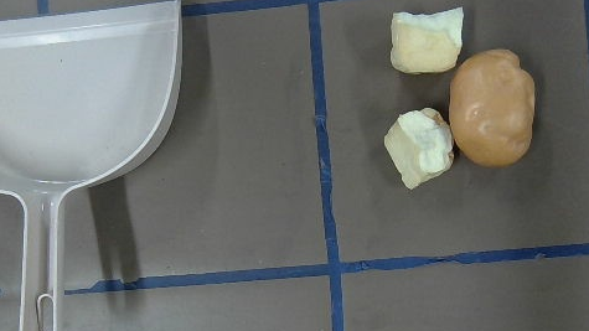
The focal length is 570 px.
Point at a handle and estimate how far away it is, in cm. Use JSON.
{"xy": [42, 257], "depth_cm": 45.6}
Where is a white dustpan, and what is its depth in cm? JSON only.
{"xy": [42, 108], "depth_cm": 51.4}
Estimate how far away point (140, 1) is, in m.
0.51
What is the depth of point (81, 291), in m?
0.52
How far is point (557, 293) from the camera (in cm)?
49.5
